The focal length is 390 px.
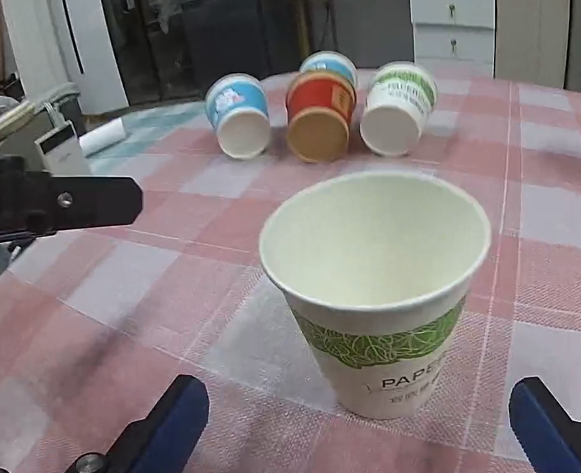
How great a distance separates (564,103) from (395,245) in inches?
18.18

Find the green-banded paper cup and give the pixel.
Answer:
(374,296)

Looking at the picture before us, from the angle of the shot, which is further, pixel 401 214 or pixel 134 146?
pixel 134 146

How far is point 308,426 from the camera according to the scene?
158 mm

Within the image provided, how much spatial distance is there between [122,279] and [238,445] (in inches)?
6.68

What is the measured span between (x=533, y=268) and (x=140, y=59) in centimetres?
278.0

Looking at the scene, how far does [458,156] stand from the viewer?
32.4cm

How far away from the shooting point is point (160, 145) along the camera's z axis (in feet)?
1.636

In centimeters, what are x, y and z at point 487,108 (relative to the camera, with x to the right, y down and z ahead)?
(23.3, -16.4, 41.5)

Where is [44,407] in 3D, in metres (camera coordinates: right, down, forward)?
(-0.160, 0.099, 0.192)

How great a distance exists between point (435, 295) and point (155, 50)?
8.840 ft

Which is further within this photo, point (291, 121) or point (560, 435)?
point (291, 121)

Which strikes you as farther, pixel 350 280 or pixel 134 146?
pixel 134 146

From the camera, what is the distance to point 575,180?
0.266 meters

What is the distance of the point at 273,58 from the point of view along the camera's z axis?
188.4 cm

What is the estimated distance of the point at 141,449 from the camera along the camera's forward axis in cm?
7.6

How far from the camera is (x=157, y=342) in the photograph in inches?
8.59

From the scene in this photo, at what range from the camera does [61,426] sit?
0.588ft
